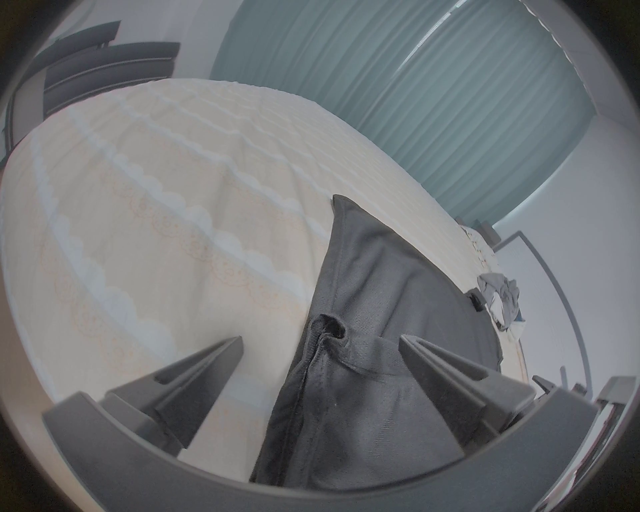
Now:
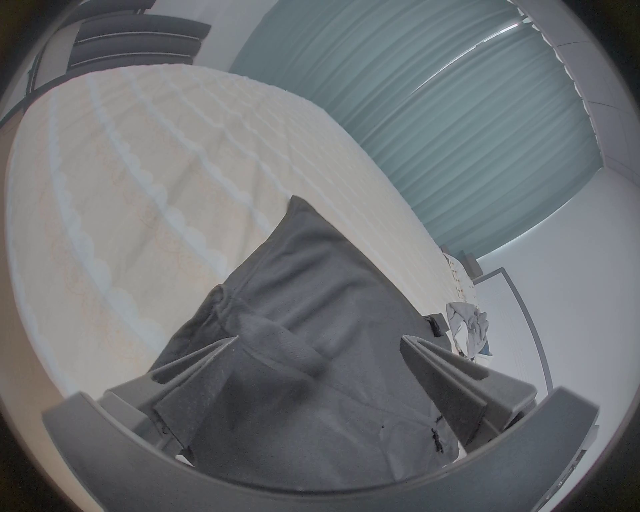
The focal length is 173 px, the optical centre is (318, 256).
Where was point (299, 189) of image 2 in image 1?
[333, 186]
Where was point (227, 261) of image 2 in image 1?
[302, 281]
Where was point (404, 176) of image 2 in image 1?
[407, 154]
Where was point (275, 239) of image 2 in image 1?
[337, 245]
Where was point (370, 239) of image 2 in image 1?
[405, 226]
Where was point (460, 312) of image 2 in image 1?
[491, 283]
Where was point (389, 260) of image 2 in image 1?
[425, 244]
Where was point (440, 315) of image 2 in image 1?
[476, 289]
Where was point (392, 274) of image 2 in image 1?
[432, 258]
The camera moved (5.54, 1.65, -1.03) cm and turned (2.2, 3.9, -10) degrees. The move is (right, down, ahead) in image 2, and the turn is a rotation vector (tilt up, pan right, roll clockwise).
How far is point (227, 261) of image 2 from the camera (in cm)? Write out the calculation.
Match in image 1: (302, 281)
Lens distortion: too large to triangulate
Depth ≈ 14.3 cm
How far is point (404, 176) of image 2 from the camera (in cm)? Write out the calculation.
Match in image 1: (407, 154)
Lens distortion: too large to triangulate
Depth ≈ 136.5 cm
